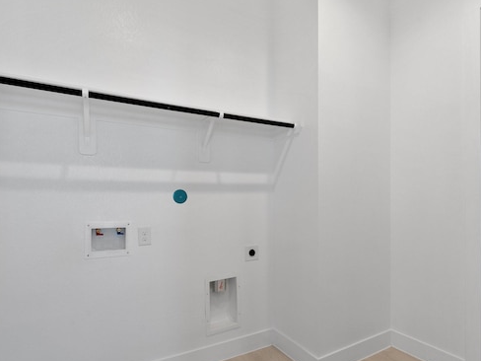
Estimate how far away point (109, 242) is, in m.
1.623
